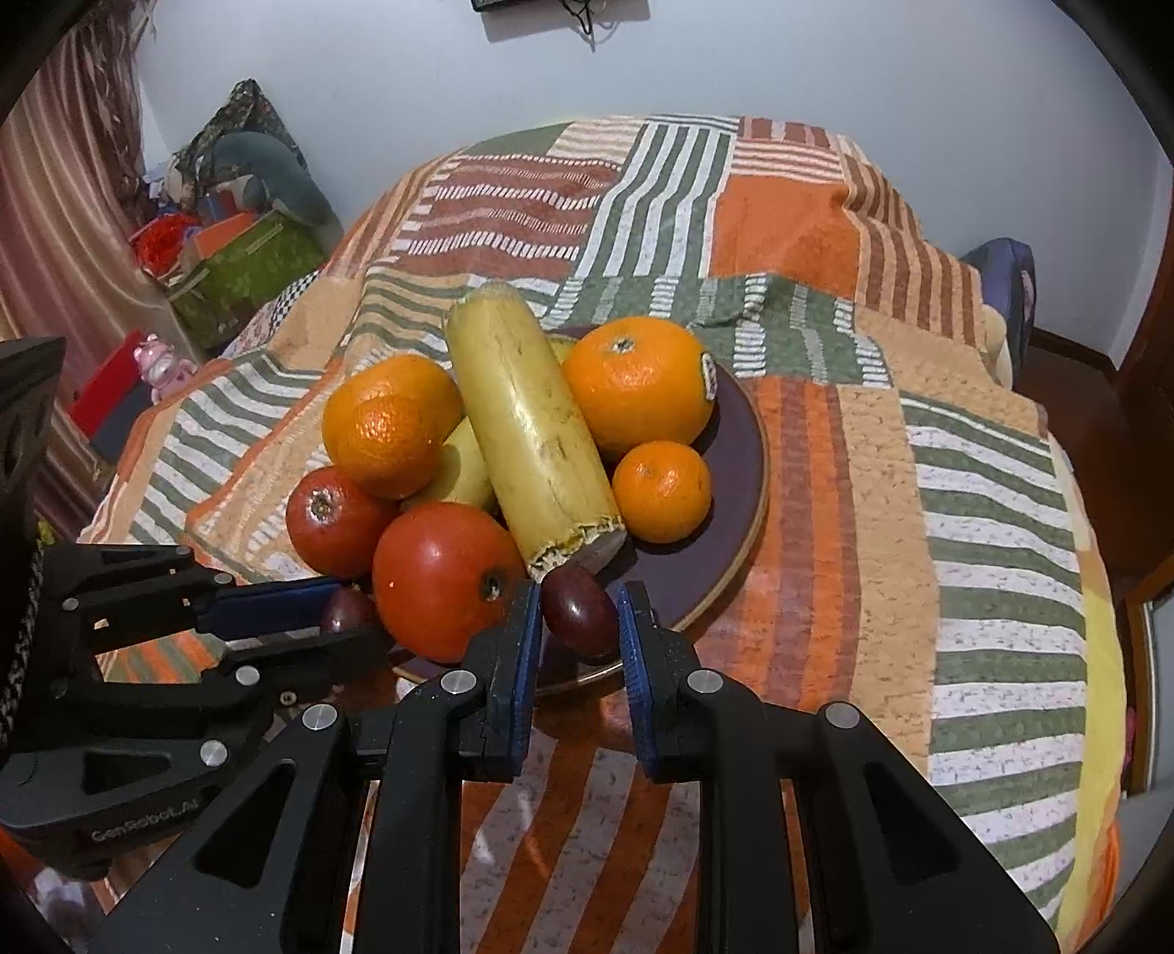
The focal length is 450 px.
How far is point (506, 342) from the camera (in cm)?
14.9
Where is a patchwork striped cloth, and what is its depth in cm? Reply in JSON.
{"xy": [927, 574], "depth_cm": 13.0}
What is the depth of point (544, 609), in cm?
12.6
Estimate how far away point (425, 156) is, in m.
1.035
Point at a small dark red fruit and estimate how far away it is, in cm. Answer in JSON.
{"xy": [580, 614], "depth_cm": 12.0}
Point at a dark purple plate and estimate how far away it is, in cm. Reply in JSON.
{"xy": [687, 574], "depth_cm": 13.8}
